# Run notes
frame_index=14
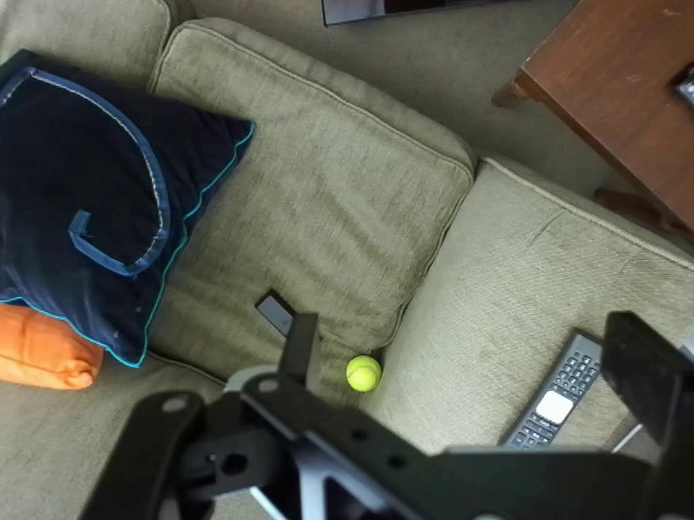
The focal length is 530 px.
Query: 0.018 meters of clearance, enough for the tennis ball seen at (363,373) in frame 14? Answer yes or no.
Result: No.
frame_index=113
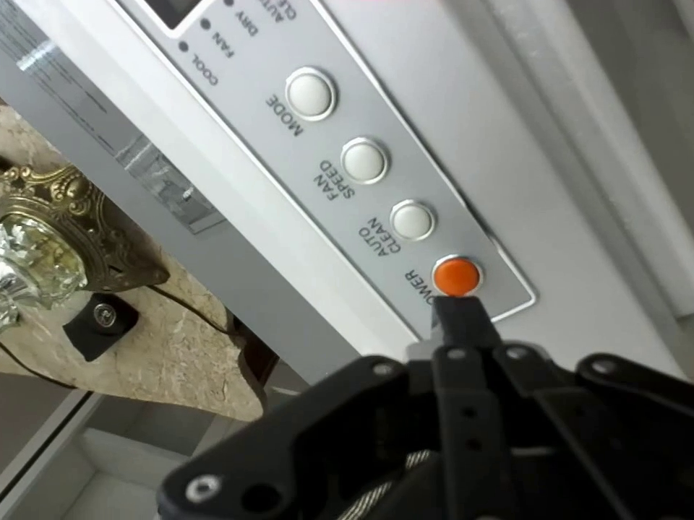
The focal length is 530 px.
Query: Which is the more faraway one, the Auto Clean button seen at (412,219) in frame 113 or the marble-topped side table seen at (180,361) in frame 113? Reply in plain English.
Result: The marble-topped side table is the farther one.
